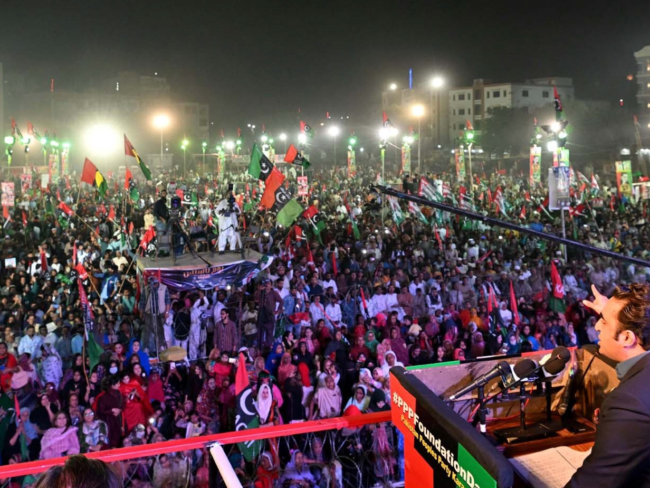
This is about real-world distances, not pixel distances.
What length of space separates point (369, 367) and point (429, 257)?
811cm

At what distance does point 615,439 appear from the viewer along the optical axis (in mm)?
2278

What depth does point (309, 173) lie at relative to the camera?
1829 inches

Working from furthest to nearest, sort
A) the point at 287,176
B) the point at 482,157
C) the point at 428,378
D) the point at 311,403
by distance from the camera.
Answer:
1. the point at 482,157
2. the point at 287,176
3. the point at 311,403
4. the point at 428,378

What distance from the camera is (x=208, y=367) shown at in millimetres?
8973

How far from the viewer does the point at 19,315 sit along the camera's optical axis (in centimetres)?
1124

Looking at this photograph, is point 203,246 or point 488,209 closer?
point 203,246

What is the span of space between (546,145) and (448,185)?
37744 millimetres

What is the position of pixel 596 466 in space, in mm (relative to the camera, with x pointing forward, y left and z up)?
(2308, -943, -771)

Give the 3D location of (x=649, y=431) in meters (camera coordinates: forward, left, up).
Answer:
(2.24, -1.09, -0.63)

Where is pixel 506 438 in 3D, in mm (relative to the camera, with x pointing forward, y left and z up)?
(3050, -834, -893)

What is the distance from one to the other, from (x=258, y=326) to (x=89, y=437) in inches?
183

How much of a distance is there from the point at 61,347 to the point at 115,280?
3.16 meters

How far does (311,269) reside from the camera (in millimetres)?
14364

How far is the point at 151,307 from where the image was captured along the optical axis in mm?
11315

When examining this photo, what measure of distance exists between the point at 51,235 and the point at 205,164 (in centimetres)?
4792

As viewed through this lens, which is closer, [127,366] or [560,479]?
[560,479]

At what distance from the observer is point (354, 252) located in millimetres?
17054

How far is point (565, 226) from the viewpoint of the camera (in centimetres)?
2024

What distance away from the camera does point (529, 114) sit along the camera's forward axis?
6808 centimetres

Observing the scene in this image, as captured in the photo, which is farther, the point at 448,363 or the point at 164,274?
the point at 164,274

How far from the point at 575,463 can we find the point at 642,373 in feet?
2.34

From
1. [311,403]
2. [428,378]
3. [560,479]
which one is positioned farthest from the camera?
[311,403]
